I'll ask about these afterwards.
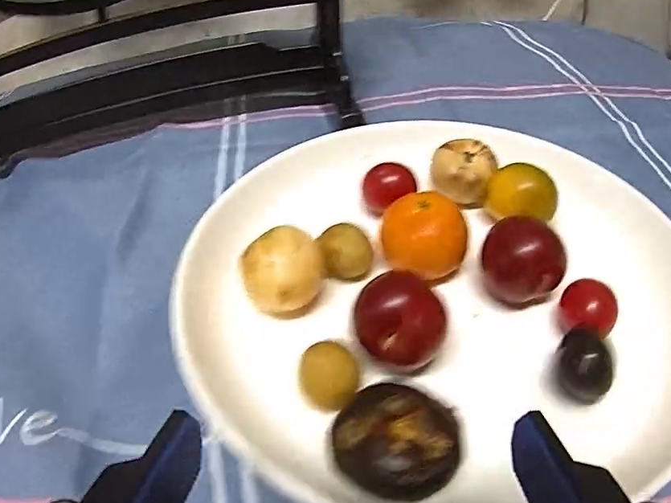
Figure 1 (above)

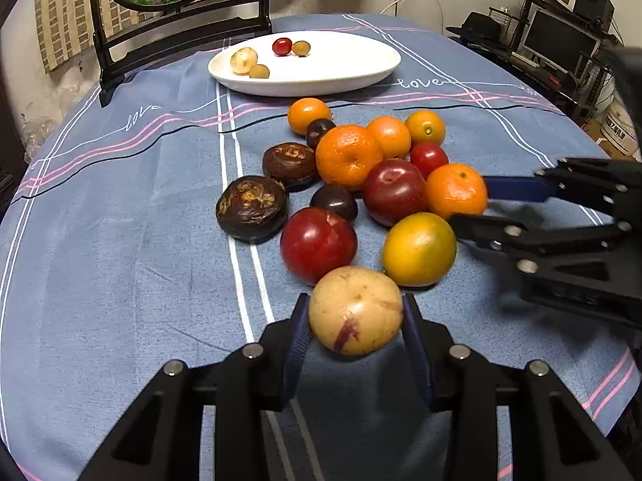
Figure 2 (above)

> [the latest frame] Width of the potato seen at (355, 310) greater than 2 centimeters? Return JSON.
{"answer": true}
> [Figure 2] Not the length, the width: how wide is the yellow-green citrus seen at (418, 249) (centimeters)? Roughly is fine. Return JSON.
{"answer_cm": 4}
